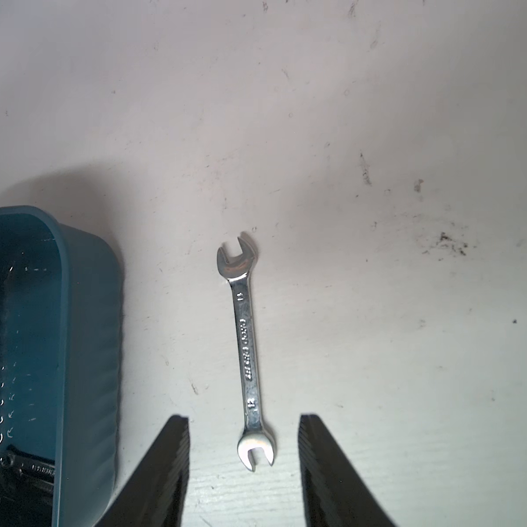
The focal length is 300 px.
Operator: you're the gripper. is the loose wrench at <246, 346> less than 90 millimetres from your fingertips? Yes or no?
Robot: no
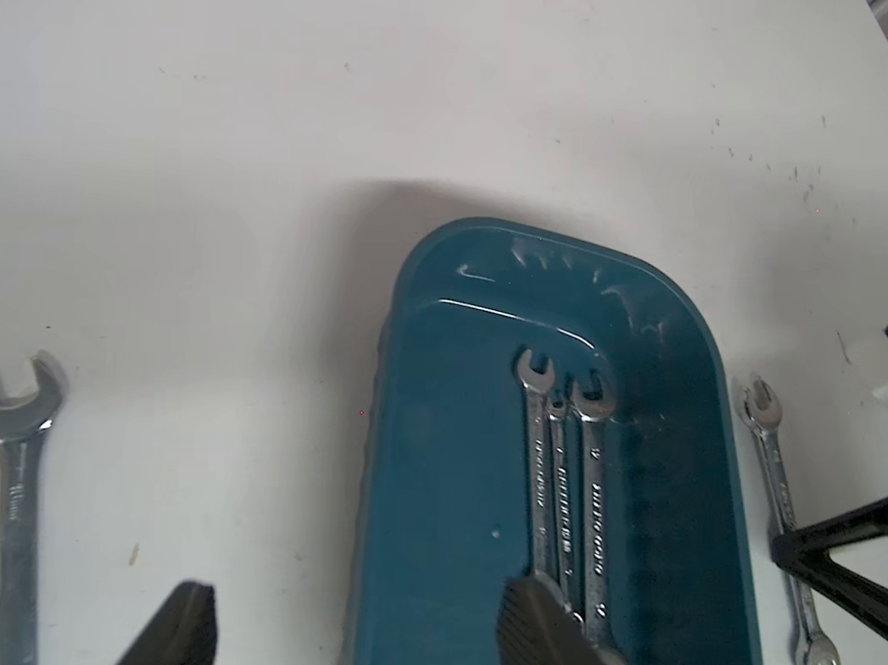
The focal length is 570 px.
Operator: you're the gripper. is the big wrench at <16, 530> less than 400 millimetres from your fingertips? Yes or no?
Robot: yes
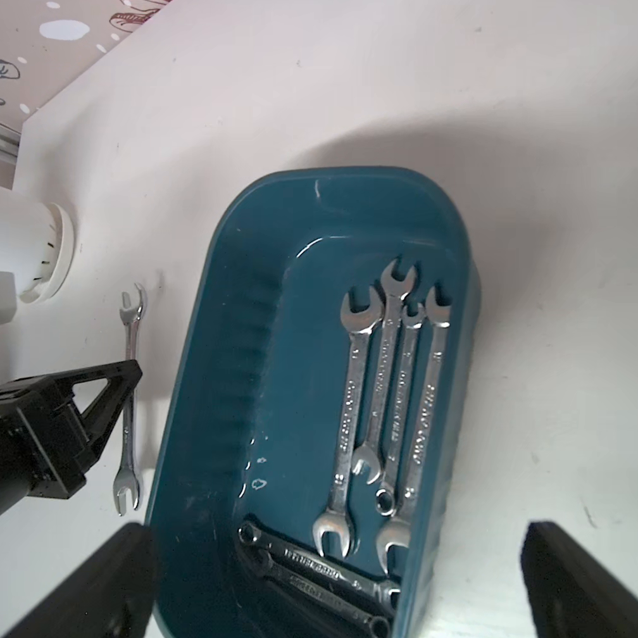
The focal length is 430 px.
Operator: you're the gripper. is the teal-blue storage box at <237, 351> less than 290 millimetres from your fingertips? Yes or no?
Robot: yes
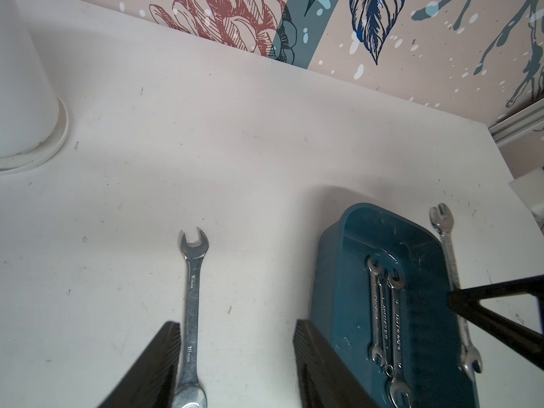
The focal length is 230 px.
Operator: you're the gripper. is the loose wrench at <190, 300> less than 100 millimetres from your fingertips? Yes or no?
Robot: no
